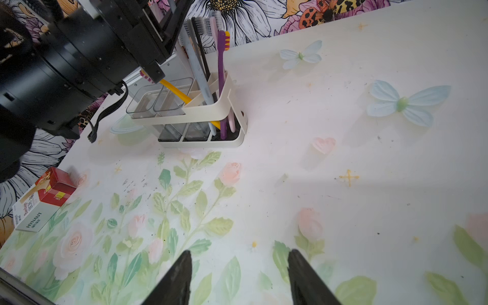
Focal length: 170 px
which way to nudge the arm for the white toothbrush holder @ (206, 111), left or right
[1] left
[2] right
1
Determine if the end effector, advanced 44 centimetres along its pointing direction, would still be short of the white toothbrush holder @ (206, 111).
[1] No
[2] Yes
1
